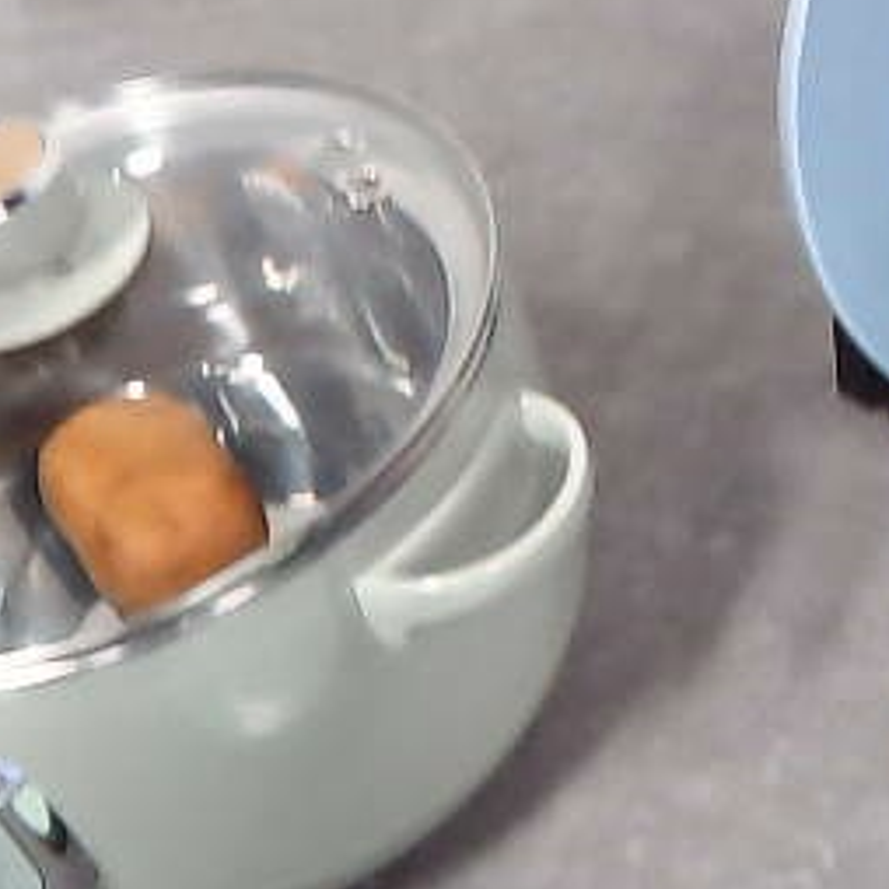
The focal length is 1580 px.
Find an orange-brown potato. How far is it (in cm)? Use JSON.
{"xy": [155, 505], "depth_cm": 44.8}
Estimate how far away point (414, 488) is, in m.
0.383
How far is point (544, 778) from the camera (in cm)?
47.5
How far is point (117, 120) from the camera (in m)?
0.491
